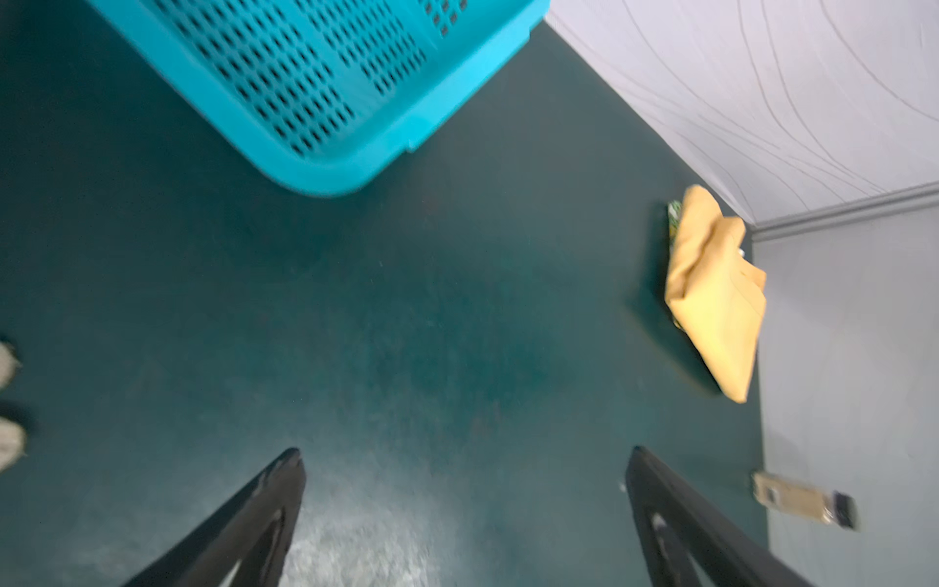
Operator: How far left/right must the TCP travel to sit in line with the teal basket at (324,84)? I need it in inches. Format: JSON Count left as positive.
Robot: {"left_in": 4}
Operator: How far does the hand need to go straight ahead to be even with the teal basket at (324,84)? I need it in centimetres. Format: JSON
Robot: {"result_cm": 23}
